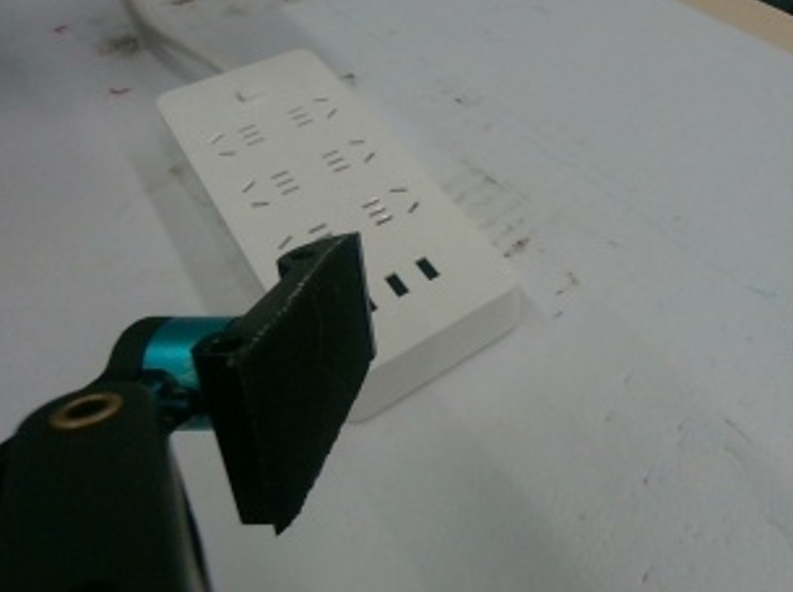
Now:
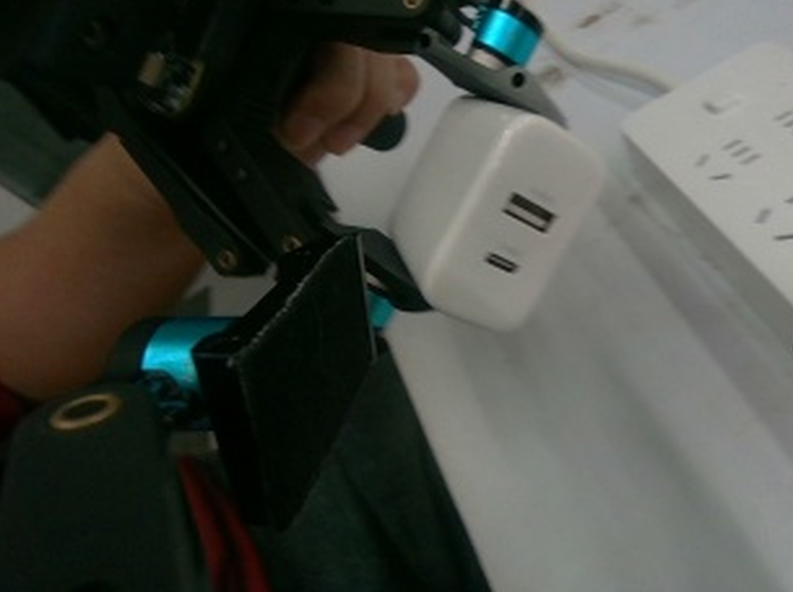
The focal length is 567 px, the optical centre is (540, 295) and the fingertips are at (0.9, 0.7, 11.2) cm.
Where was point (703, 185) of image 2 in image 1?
[210, 159]
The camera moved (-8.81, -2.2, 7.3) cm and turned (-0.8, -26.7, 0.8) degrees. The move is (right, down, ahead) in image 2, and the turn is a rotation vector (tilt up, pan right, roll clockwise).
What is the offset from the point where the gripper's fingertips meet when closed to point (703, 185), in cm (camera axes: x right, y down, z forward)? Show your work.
Same point in image 1: (210, 159)
Lens distortion: small
Without the rotation = (210, 159) rotated by (0.8, 26.7, -0.8) degrees = (503, 172)
Parallax in x = 503 - 703 = -200 px
Pixels from centre = 503 - 540 = -37 px
Depth = (focal length * move right - pixels from centre * move ahead) / parallax = (567 * (-8.81) - (-37) * 7.3) / (-200) = (-4995.27 - (-270.1)) / (-200) = -4725.17 / (-200) = 23.6 cm
Right of the camera = (x - centre x) * depth / focal length = (703 - 540) * 23.6 / 567 = 6.8 cm
Down from the camera = (y - centre y) * depth / focal length = (185 - 295) * 23.6 / 567 = -4.6 cm
From the fingertips = (right, down, depth) - fingertips = (6.8, -4.6, 23.6) - (0.9, 0.7, 11.2) = (5.9, -5.3, 12.4) cm
Is that point where the fingertips would close? no
